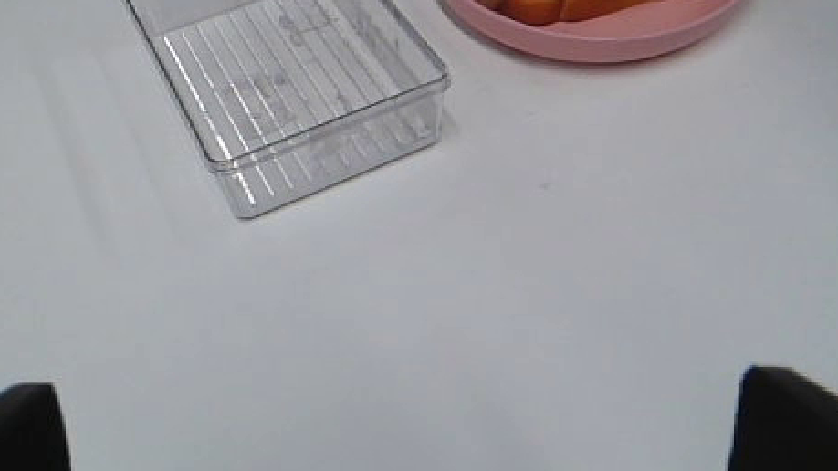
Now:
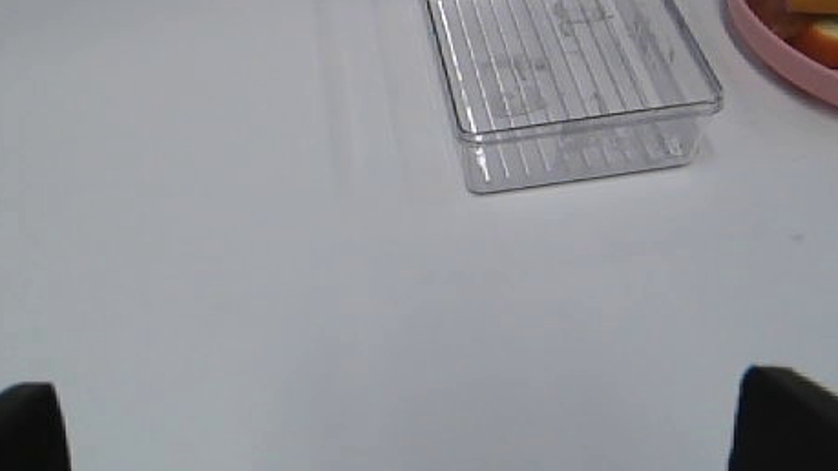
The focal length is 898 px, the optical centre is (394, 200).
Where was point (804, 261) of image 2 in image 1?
[556, 205]
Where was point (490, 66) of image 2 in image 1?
[231, 91]
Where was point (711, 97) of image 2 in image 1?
[439, 75]
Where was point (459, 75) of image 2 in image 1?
[202, 107]
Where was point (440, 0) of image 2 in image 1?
[166, 37]
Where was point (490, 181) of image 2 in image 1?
[256, 204]
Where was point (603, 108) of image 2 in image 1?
[348, 107]
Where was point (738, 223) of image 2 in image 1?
[493, 185]
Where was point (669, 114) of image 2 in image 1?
[407, 98]
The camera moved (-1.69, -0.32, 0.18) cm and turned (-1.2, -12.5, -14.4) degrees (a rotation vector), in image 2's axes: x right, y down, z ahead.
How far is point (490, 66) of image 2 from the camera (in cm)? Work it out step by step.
In image 1: (231, 91)
Lens distortion: small
Without the rotation = (231, 91) rotated by (1.2, 12.5, 14.4) degrees = (461, 61)
Disparity in x = 461 - 490 = -29 px
Pixels from centre = 461 - 394 = 67 px
Depth = (focal length * move right - pixels from centre * move ahead) / disparity = (898 * (-1.69) - 67 * 0.18) / (-29) = (-1517.62 - 12.06) / (-29) = -1529.68 / (-29) = 52.7 cm
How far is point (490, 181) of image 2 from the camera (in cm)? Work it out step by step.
In image 1: (256, 204)
Lens distortion: small
Without the rotation = (256, 204) rotated by (1.2, 12.5, 14.4) degrees = (457, 176)
Disparity in x = 457 - 490 = -33 px
Pixels from centre = 457 - 394 = 63 px
Depth = (focal length * move right - pixels from centre * move ahead) / disparity = (898 * (-1.69) - 63 * 0.18) / (-33) = (-1517.62 - 11.34) / (-33) = -1528.96 / (-33) = 46.3 cm
